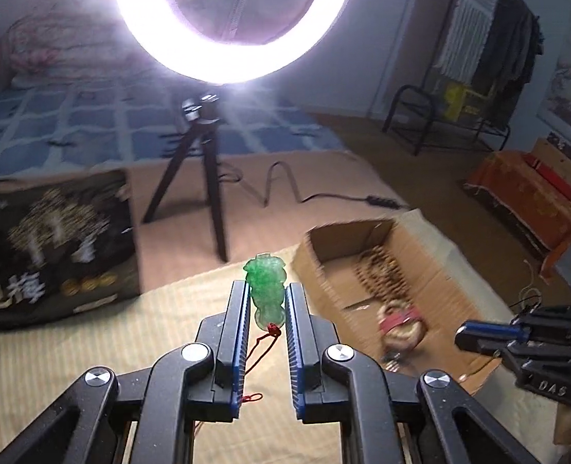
the black printed bag at (28,247) vs the tripod at (208,175) nearer	the black printed bag
the green pendant at (265,293) z-depth	11.8 centimeters
front-most of the surface at (432,141), the surface at (57,348)	the surface at (57,348)
